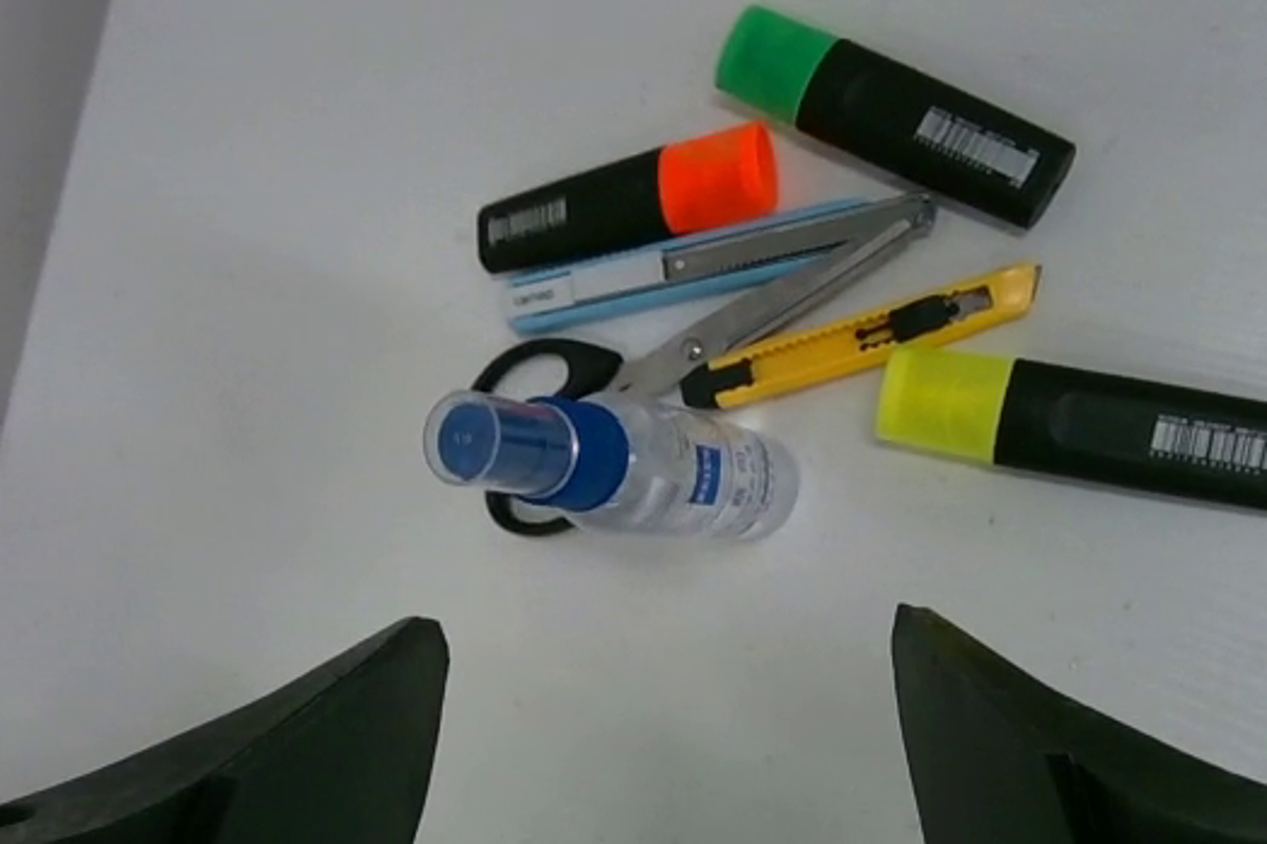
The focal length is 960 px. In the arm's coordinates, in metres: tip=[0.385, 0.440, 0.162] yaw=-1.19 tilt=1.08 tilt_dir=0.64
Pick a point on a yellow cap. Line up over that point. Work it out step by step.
Yellow cap: at (941, 395)
Spot straight below the gripper: (892, 636)
Error right in the picture ≈ 0.021 m
Error up in the picture ≈ 0.061 m
Picture right, in the arm's axes = (cos(yaw), sin(yaw)) = (cos(-1.19), sin(-1.19)) = (0.372, -0.928)
Picture up, in the arm's axes = (-sin(yaw), cos(yaw)) = (0.928, 0.372)
Move = error right * picture right + error up * picture up = 0.021 * (0.372, -0.928) + 0.061 * (0.928, 0.372) = (0.064, 0.003) m
Goal = tip + move = (0.385, 0.440) + (0.064, 0.003) = (0.449, 0.443) m
Distance to move = sqrt(0.064^2 + 0.003^2) = 0.064 m
Already lined up (within 0.02 m)? 0.064 >= 0.02, so no
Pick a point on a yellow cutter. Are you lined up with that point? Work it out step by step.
Yellow cutter: at (784, 363)
Spot straight below the gripper: (892, 636)
Error right in the picture ≈ -0.024 m
Error up in the picture ≈ 0.079 m
Picture right, in the arm's axes = (cos(yaw), sin(yaw)) = (cos(-1.19), sin(-1.19)) = (0.372, -0.928)
Picture up, in the arm's axes = (-sin(yaw), cos(yaw)) = (0.928, 0.372)
Move = error right * picture right + error up * picture up = -0.024 * (0.372, -0.928) + 0.079 * (0.928, 0.372) = (0.064, 0.052) m
Goal = tip + move = (0.385, 0.440) + (0.064, 0.052) = (0.449, 0.492) m
Distance to move = sqrt(0.064^2 + 0.052^2) = 0.082 m
Lined up (within 0.02 m)? 0.082 >= 0.02, so no
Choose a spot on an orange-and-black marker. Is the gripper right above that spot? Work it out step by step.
Orange-and-black marker: at (709, 182)
Spot straight below the gripper: (892, 636)
Error right in the picture ≈ -0.040 m
Error up in the picture ≈ 0.131 m
Picture right, in the arm's axes = (cos(yaw), sin(yaw)) = (cos(-1.19), sin(-1.19)) = (0.372, -0.928)
Picture up, in the arm's axes = (-sin(yaw), cos(yaw)) = (0.928, 0.372)
Move = error right * picture right + error up * picture up = -0.040 * (0.372, -0.928) + 0.131 * (0.928, 0.372) = (0.107, 0.086) m
Goal = tip + move = (0.385, 0.440) + (0.107, 0.086) = (0.492, 0.526) m
Distance to move = sqrt(0.107^2 + 0.086^2) = 0.137 m
Lined up (within 0.02 m)? 0.137 >= 0.02, so no
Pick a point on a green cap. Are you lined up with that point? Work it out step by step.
Green cap: at (770, 61)
Spot straight below the gripper: (892, 636)
Error right in the picture ≈ -0.019 m
Error up in the picture ≈ 0.162 m
Picture right, in the arm's axes = (cos(yaw), sin(yaw)) = (cos(-1.19), sin(-1.19)) = (0.372, -0.928)
Picture up, in the arm's axes = (-sin(yaw), cos(yaw)) = (0.928, 0.372)
Move = error right * picture right + error up * picture up = -0.019 * (0.372, -0.928) + 0.162 * (0.928, 0.372) = (0.143, 0.078) m
Goal = tip + move = (0.385, 0.440) + (0.143, 0.078) = (0.528, 0.518) m
Distance to move = sqrt(0.143^2 + 0.078^2) = 0.163 m
Lined up (within 0.02 m)? 0.163 >= 0.02, so no
